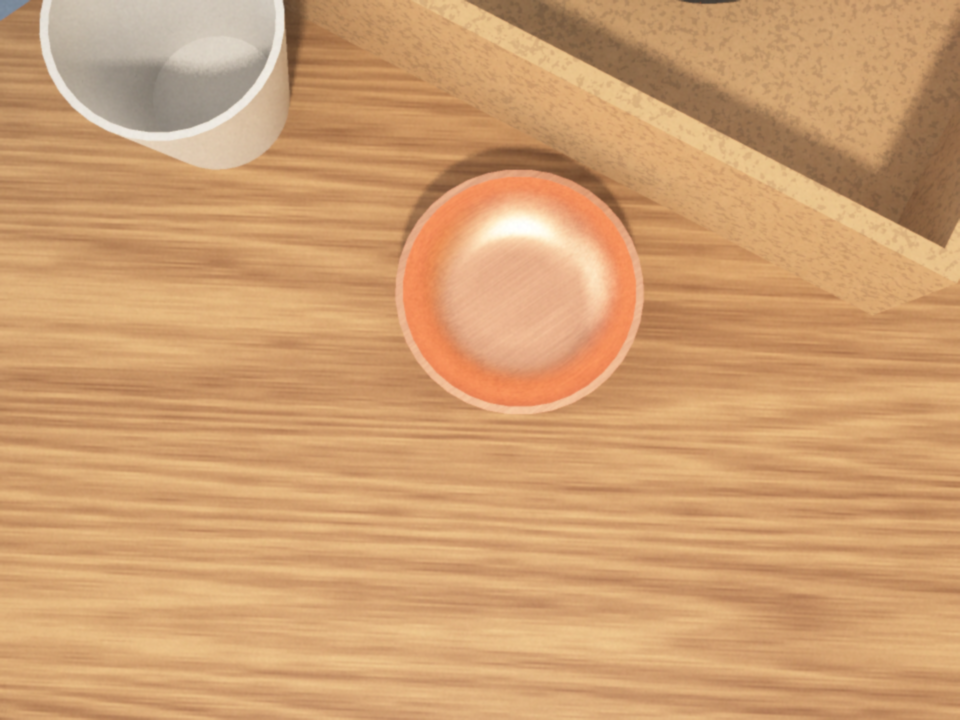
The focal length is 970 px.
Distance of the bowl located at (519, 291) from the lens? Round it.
42cm
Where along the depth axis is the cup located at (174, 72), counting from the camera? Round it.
43cm
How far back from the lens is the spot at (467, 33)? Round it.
36cm
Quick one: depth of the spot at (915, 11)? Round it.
43cm
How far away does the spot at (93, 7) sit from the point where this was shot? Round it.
37cm
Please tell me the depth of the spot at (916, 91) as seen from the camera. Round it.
43cm
